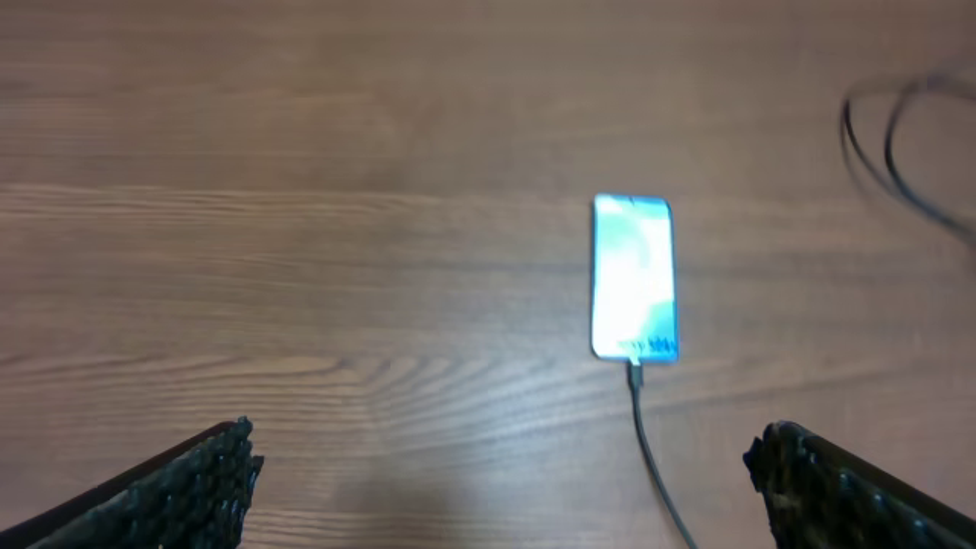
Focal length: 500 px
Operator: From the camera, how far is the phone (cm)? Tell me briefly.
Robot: Somewhere near 44.8 cm.
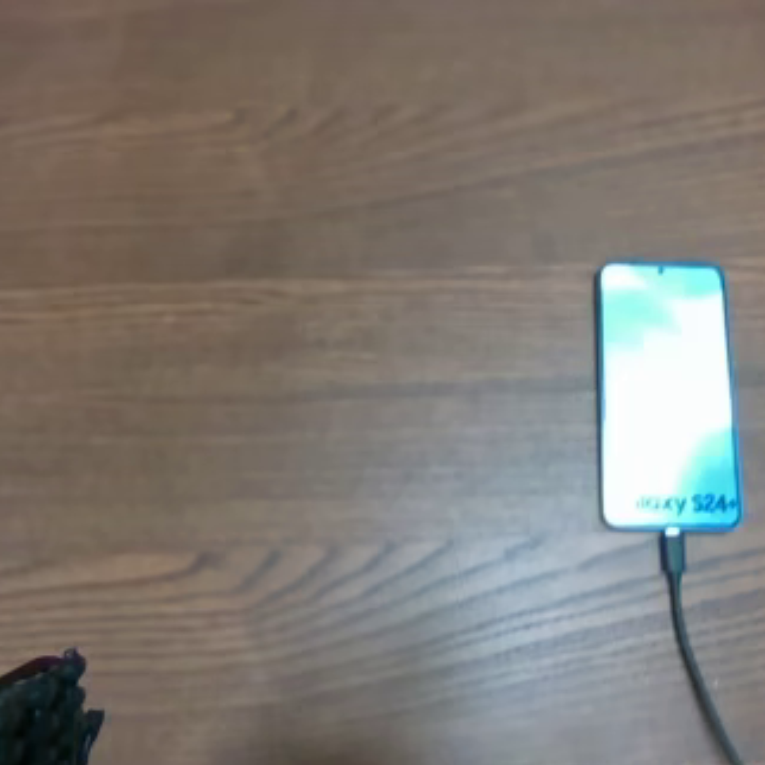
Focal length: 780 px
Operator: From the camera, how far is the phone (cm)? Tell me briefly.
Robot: Somewhere near 45.3 cm.
